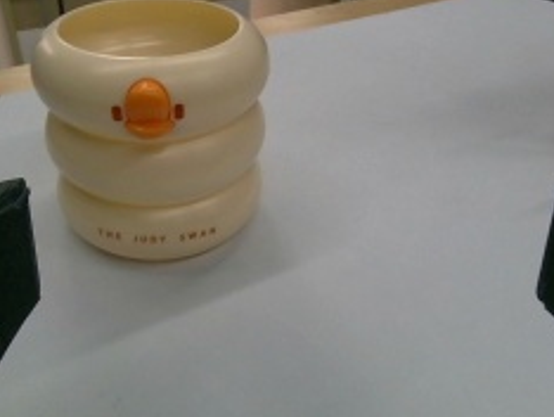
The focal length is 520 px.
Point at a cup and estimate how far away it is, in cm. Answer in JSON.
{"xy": [147, 124], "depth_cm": 19.0}
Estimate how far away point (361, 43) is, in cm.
47.6
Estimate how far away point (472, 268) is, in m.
0.244
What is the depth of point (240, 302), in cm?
22.6
